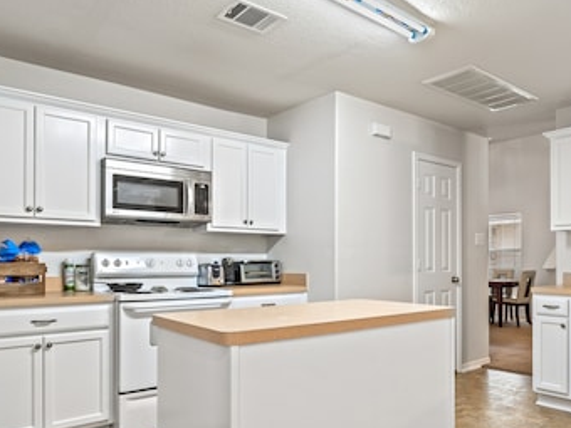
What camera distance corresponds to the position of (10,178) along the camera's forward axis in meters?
3.27

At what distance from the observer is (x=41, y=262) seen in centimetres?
353

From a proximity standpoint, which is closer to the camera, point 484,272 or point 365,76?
point 365,76

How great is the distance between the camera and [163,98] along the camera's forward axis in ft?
14.2

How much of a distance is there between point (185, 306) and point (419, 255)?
2196 millimetres

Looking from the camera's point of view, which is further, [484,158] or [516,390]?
[484,158]

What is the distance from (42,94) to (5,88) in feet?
0.74

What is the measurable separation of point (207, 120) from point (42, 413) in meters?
2.62

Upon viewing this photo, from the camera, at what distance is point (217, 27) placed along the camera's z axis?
3044 millimetres

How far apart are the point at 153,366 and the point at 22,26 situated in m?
2.13

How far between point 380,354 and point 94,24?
2508 millimetres

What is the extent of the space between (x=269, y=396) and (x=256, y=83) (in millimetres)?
2896

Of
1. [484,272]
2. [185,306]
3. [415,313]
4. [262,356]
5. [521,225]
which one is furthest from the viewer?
[521,225]

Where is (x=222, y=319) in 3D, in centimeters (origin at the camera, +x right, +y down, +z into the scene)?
(-21, 37, 171)

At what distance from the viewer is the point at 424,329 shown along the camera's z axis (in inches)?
74.0

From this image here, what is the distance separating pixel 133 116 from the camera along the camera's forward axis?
3.73m

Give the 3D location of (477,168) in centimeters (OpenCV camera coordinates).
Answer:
(206, -48, 510)

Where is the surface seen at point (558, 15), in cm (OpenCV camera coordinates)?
(150, -108, 264)

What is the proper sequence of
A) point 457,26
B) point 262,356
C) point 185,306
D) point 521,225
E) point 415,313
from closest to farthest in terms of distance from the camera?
point 262,356
point 415,313
point 457,26
point 185,306
point 521,225

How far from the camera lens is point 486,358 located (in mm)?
4810

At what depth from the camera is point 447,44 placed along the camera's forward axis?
121 inches

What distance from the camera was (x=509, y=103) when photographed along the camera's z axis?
4.07m

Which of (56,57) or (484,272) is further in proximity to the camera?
(484,272)
